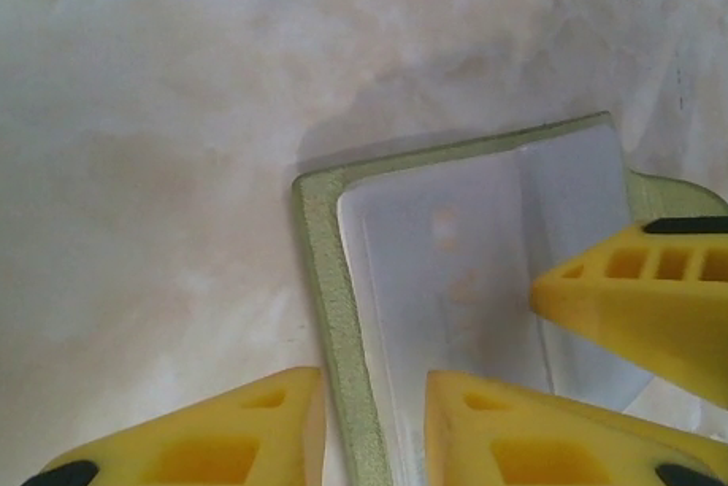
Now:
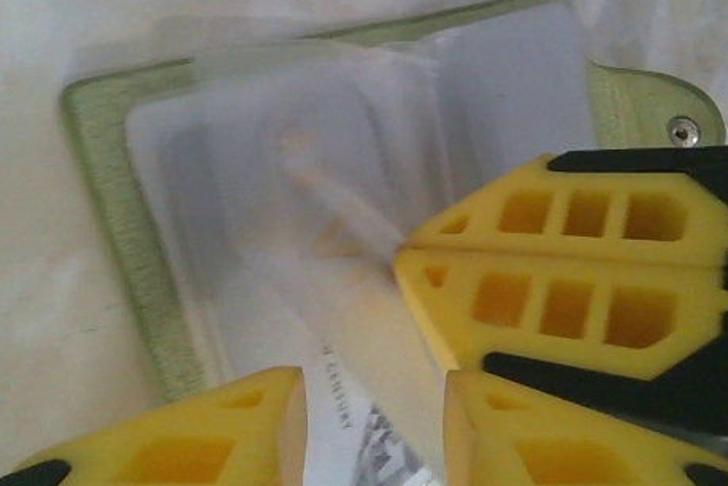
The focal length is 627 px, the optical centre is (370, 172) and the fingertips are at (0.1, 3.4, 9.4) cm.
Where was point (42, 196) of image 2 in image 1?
[276, 247]
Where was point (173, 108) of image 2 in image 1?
[363, 194]
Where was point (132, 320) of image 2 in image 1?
[318, 335]
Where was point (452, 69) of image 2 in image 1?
[529, 175]
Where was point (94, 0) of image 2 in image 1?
[309, 123]
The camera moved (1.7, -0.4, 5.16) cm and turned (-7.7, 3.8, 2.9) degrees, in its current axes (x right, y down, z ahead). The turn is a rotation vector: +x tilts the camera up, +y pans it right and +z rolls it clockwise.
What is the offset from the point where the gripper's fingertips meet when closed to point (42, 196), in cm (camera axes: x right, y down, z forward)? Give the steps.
In image 1: (276, 247)
Lens distortion: small
With the camera's turn undone = (276, 247) rotated by (7.7, -3.8, -2.9) degrees = (236, 169)
Disparity in x = 236 - 42 = 194 px
Pixels from centre = 236 - 370 = -134 px
Depth = (focal length · move right - pixels from centre · move ahead) / disparity = (627 · 1.7 - (-134) · 5.16) / 194 = (1065.9 - (-691.44)) / 194 = 1757.34 / 194 = 9.1 cm
Right of the camera = (x - centre x) · depth / focal length = (42 - 370) · 9.1 / 627 = -4.8 cm
Down from the camera = (y - centre y) · depth / focal length = (196 - 172) · 9.1 / 627 = 0.3 cm
From the fingertips = (right, down, depth) - fingertips = (-4.8, 0.3, 9.1) - (0.1, 3.4, 9.4) = (-4.9, -3.1, -0.3) cm
Would the fingertips close on that exact spot? no
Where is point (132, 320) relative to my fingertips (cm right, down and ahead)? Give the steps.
In image 1: (318, 335)
Lens distortion: small
With the camera's turn undone = (318, 335) rotated by (7.7, -3.8, -2.9) degrees = (284, 252)
Disparity in x = 284 - 132 = 152 px
Pixels from centre = 284 - 370 = -86 px
Depth = (focal length · move right - pixels from centre · move ahead) / disparity = (627 · 1.7 - (-86) · 5.16) / 152 = (1065.9 - (-443.76)) / 152 = 1509.66 / 152 = 9.9 cm
Right of the camera = (x - centre x) · depth / focal length = (132 - 370) · 9.9 / 627 = -3.8 cm
Down from the camera = (y - centre y) · depth / focal length = (320 - 172) · 9.9 / 627 = 2.3 cm
From the fingertips = (right, down, depth) - fingertips = (-3.8, 2.3, 9.9) - (0.1, 3.4, 9.4) = (-3.9, -1.1, 0.5) cm
Would the fingertips close on that exact spot? maybe
